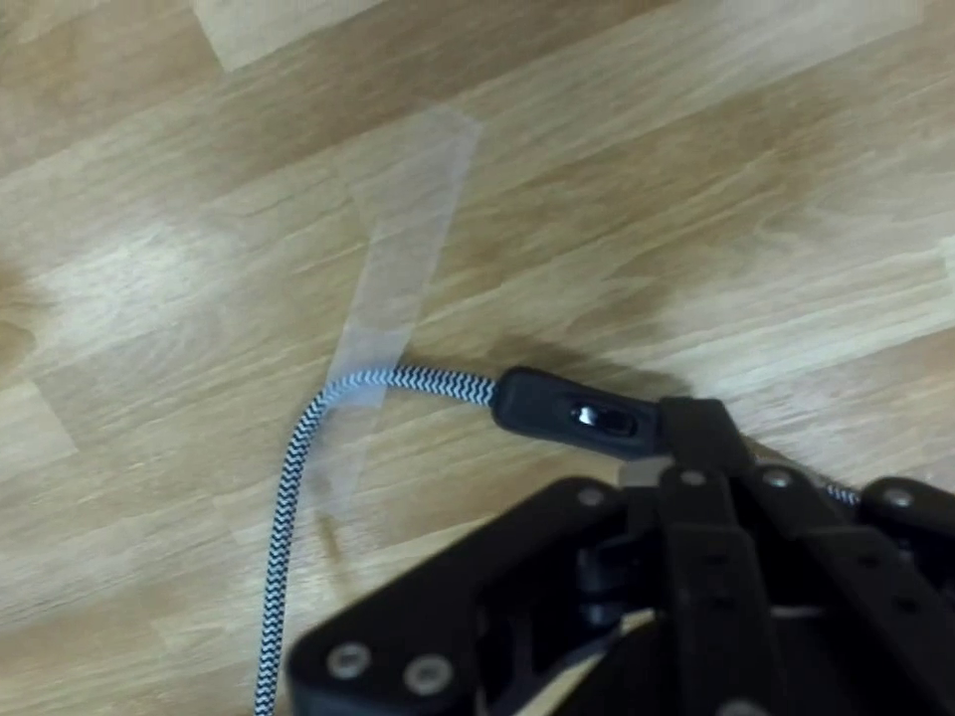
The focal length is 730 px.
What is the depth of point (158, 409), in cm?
21.7
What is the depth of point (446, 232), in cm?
19.3
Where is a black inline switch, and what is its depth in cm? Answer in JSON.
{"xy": [548, 409], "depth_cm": 19.3}
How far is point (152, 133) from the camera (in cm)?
18.9
